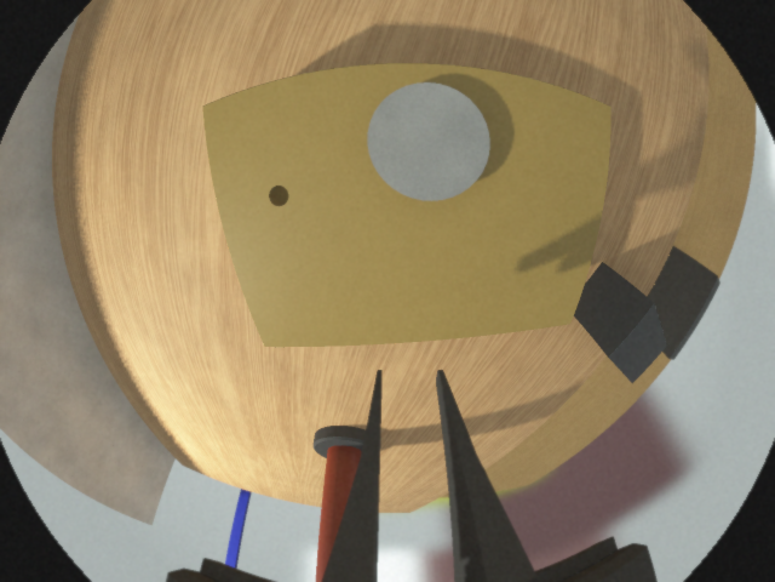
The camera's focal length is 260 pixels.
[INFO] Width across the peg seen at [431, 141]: 49 millimetres
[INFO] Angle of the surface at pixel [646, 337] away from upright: 90°
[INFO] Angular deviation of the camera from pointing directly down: 31°
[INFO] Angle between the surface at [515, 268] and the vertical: 90°
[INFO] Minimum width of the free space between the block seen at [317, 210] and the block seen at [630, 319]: 50 millimetres
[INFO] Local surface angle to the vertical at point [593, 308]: 0°
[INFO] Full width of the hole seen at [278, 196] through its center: 10 millimetres
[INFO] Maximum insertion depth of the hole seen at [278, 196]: 6 millimetres
